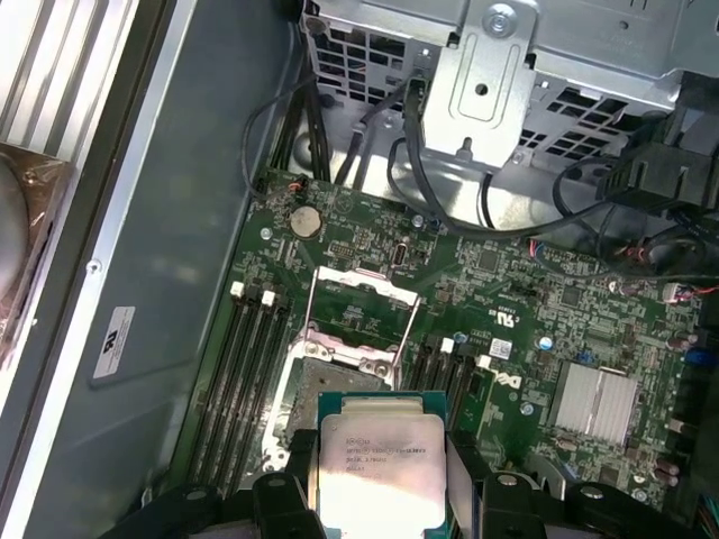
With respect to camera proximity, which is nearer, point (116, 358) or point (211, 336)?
point (116, 358)

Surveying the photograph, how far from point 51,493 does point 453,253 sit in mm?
241

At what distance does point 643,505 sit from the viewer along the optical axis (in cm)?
9.9

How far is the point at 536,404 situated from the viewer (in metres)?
0.286

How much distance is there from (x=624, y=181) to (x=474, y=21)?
11.0 centimetres

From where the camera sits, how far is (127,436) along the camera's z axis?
0.728 feet

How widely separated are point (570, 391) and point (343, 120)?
0.773ft

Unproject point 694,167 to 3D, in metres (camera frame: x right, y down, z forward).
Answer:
(0.168, -0.053, 0.219)

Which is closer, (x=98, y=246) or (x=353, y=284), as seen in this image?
(x=98, y=246)

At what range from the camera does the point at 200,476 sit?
283 mm

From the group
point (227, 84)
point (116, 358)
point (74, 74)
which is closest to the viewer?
point (116, 358)

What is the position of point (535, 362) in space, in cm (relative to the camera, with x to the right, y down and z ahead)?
(11.6, 5.7, 28.8)

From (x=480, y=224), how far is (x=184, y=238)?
0.192 meters

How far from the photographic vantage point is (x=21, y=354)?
0.144 meters

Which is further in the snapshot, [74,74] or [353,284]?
[74,74]

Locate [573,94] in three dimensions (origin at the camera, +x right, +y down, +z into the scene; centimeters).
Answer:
(11.3, -9.4, 23.0)

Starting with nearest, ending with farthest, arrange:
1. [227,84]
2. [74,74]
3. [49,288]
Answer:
[49,288] → [227,84] → [74,74]

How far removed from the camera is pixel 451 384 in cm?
28.3

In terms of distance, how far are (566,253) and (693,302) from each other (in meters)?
0.088

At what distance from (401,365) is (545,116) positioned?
0.570ft

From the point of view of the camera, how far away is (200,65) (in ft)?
0.565

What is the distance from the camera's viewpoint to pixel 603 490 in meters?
0.104

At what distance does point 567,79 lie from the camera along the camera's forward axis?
220 millimetres
